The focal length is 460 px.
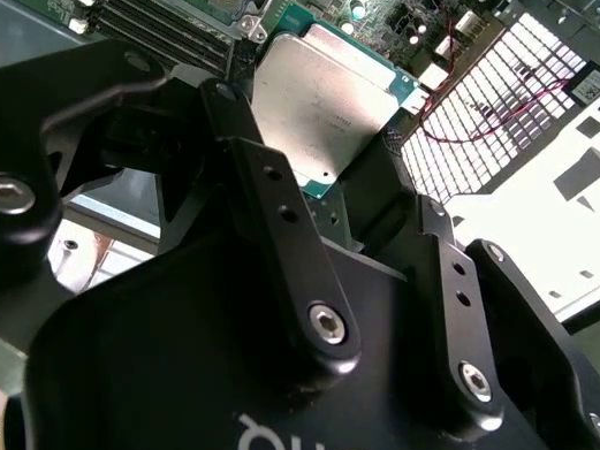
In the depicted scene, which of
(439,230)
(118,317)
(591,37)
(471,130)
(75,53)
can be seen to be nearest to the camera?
(118,317)

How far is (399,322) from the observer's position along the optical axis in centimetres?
9.1

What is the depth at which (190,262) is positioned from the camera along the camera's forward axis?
76mm

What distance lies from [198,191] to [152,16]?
239mm

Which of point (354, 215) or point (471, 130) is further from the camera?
point (471, 130)

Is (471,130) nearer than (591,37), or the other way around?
(591,37)

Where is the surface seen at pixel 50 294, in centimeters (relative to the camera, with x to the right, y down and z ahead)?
(-3.7, 1.0, 6.6)

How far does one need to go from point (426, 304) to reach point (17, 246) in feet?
0.240

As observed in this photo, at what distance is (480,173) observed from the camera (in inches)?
9.17

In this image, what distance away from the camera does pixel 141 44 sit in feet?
0.991

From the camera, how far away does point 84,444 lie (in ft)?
0.164

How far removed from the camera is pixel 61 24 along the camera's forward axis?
293 mm

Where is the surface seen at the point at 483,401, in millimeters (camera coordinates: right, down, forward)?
(30, 28, 76)

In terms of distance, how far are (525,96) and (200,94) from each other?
0.186 metres

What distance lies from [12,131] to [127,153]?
0.136 feet

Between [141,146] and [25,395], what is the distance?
0.225ft

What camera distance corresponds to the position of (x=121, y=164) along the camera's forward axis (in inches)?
4.44

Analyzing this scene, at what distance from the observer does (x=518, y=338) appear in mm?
110

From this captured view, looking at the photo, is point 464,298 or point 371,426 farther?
point 464,298

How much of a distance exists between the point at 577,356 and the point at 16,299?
112 millimetres

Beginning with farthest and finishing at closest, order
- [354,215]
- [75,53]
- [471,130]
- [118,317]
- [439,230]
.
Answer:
[471,130] > [354,215] > [439,230] > [75,53] > [118,317]

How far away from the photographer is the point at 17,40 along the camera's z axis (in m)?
0.280

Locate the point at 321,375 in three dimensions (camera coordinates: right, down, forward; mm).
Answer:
(3, 21, 66)
